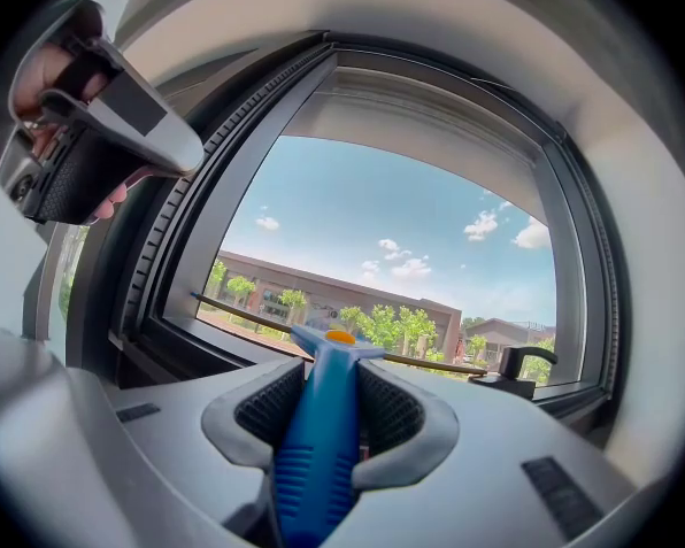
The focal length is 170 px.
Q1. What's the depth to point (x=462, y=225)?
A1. 37.4 cm

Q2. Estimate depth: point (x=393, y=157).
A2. 39.7 cm

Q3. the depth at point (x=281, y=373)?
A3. 7.5 cm

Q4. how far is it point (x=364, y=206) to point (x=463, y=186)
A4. 28.2 cm

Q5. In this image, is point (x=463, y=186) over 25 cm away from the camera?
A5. yes

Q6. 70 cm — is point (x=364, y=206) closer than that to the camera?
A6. yes

